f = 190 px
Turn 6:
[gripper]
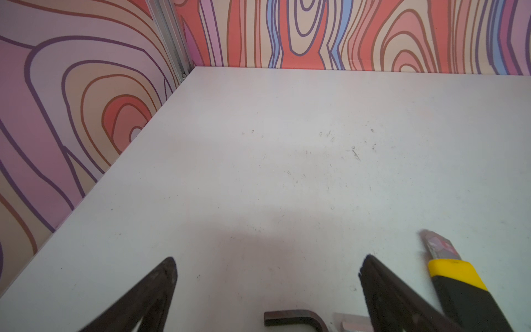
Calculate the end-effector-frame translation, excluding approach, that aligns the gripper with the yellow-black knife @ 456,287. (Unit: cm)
right by 13.6; down by 4.5
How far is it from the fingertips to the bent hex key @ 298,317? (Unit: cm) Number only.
6.9
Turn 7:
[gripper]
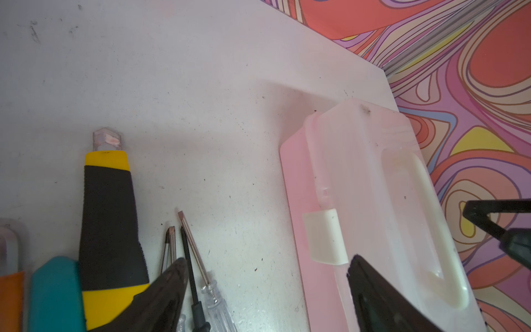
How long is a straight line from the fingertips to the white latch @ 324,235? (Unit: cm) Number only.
10.6
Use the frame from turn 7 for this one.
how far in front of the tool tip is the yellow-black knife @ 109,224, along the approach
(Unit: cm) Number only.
5.0
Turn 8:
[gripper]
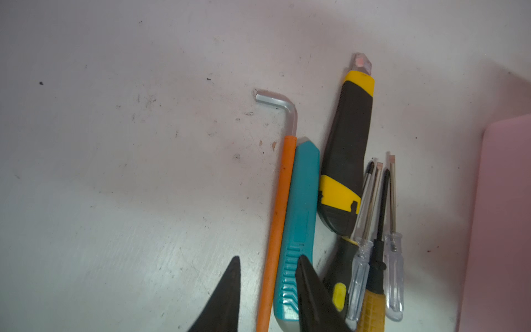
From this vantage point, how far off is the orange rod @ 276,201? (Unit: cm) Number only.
16.5
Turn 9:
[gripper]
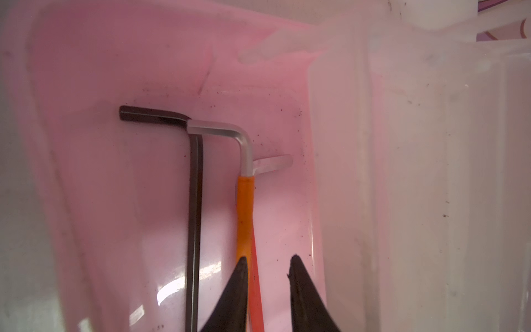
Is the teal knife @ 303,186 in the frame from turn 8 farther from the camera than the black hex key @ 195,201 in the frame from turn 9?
Yep
